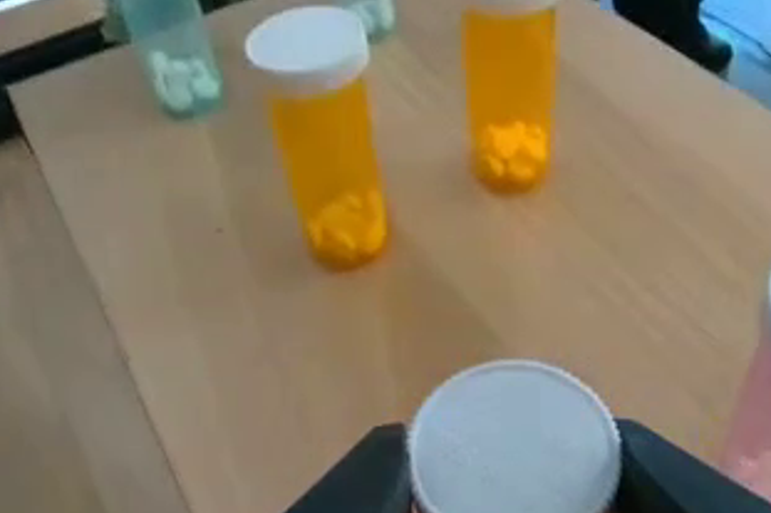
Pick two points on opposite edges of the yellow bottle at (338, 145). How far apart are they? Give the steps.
True span: about 6.3 cm
Endpoints: (294, 8), (374, 256)
Span in the image = sqrt((374 - 294)^2 + (256 - 8)^2) = 261 px
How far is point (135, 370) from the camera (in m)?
0.20
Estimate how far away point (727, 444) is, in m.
0.16
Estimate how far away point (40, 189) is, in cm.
48.5
